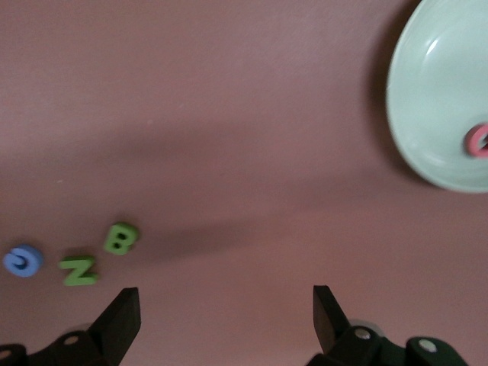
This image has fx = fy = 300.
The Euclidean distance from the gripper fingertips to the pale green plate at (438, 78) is 26 centimeters.
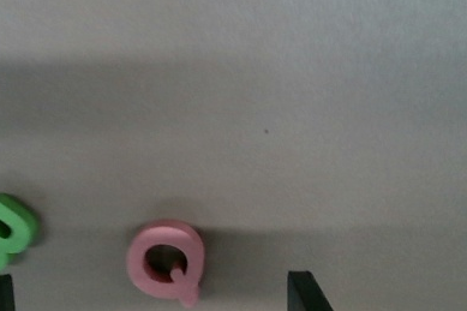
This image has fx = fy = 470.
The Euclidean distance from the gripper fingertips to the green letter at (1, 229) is 8 centimeters.
